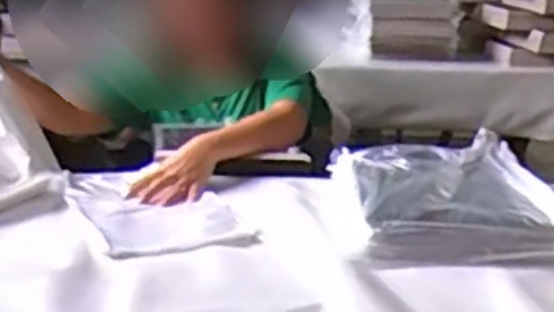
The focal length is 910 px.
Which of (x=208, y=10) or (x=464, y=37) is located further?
(x=464, y=37)

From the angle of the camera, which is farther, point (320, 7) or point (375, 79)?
point (375, 79)

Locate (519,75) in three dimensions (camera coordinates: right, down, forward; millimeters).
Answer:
(684, -227, 2563)

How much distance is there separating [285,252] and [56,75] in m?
0.72

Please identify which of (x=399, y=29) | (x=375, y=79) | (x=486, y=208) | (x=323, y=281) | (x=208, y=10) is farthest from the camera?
(x=399, y=29)

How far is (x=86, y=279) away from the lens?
3.467ft

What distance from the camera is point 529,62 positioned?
8.544ft

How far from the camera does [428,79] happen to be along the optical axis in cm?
242.6

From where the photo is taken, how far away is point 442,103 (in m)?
2.51

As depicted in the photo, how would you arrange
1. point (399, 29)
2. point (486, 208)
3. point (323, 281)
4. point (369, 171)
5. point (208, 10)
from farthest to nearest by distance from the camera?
1. point (399, 29)
2. point (208, 10)
3. point (369, 171)
4. point (486, 208)
5. point (323, 281)

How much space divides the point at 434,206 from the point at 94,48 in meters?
0.81

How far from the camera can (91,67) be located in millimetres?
1728

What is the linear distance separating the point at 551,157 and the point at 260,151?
5.022 feet

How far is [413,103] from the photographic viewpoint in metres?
2.46

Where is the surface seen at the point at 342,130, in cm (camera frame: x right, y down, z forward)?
(17.6, -6.7, 243.6)

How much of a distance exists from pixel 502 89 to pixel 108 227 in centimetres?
163.7

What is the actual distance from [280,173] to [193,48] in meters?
0.54

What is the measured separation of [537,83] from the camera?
8.504 feet

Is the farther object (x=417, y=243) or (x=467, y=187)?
(x=467, y=187)

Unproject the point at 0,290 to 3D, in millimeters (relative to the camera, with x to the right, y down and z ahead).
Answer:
(-312, 152, 1021)

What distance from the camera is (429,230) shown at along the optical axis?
1.14 meters

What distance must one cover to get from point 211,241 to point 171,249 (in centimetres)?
6.1

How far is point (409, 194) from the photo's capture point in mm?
1198
